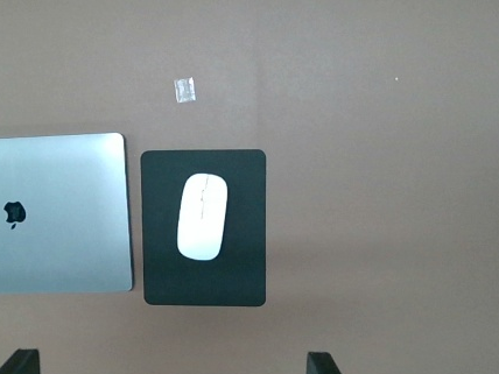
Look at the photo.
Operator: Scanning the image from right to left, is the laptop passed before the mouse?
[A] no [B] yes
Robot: A
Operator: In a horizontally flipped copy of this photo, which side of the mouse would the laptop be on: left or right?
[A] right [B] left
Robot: A
